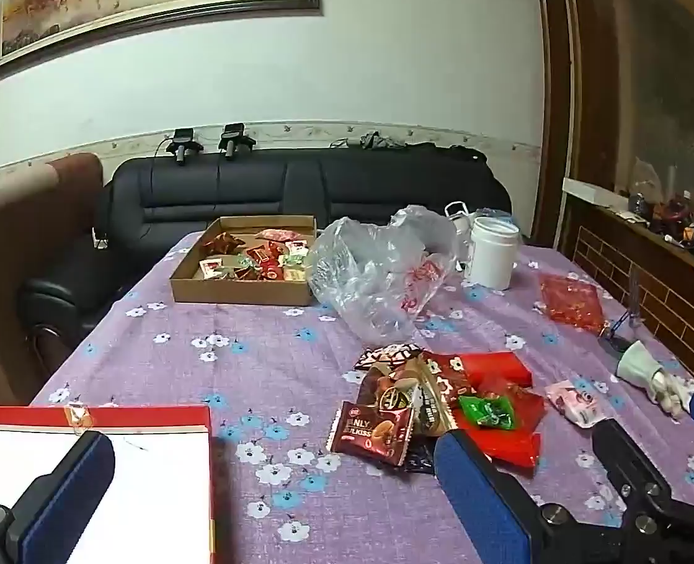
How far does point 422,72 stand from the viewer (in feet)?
5.48

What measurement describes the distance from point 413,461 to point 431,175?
1.55 metres

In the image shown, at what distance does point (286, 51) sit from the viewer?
1562mm

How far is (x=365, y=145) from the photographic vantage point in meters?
1.73

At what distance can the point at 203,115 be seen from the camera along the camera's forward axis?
1630 mm

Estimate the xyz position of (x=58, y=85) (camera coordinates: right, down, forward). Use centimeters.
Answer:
(-144.3, -111.8, 140.7)

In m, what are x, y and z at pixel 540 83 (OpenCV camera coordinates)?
(1.127, -1.109, 1.732)

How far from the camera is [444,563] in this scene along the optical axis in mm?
208

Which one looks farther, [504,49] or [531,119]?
[531,119]

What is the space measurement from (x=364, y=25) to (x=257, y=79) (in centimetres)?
58.7

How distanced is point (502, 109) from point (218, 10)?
148.9cm

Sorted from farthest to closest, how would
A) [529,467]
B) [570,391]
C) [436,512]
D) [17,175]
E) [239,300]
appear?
[17,175], [239,300], [570,391], [529,467], [436,512]

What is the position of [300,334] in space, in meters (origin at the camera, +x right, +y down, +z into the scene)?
(-0.057, 0.063, 0.462)

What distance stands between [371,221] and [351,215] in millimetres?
84

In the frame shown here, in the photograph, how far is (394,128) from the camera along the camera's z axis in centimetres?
177.1

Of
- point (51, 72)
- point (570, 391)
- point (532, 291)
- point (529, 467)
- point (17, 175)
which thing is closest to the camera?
point (529, 467)

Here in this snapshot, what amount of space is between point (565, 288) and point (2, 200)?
5.288ft

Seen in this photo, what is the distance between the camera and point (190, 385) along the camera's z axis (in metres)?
0.36

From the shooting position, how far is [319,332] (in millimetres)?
469

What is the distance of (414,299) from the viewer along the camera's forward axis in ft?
1.64

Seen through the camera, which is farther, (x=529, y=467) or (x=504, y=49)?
(x=504, y=49)

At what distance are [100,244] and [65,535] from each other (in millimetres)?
1680

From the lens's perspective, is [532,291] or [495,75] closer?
[532,291]
